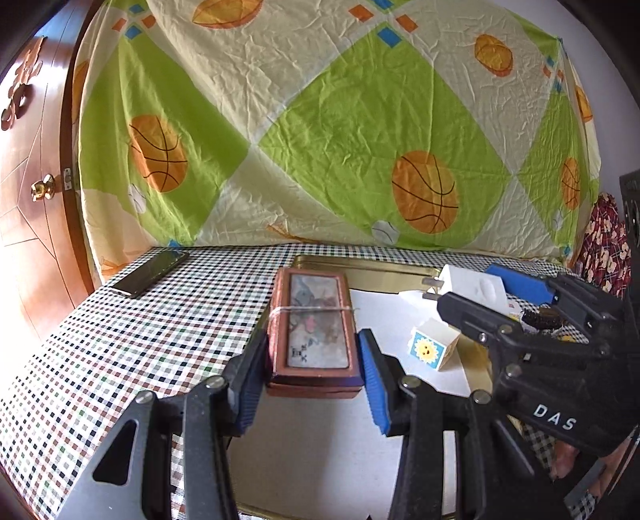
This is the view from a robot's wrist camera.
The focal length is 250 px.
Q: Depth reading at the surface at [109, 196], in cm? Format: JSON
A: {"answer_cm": 37.8}
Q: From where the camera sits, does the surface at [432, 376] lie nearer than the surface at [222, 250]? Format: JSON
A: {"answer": true}
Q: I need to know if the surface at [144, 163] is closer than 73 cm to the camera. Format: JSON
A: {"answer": true}
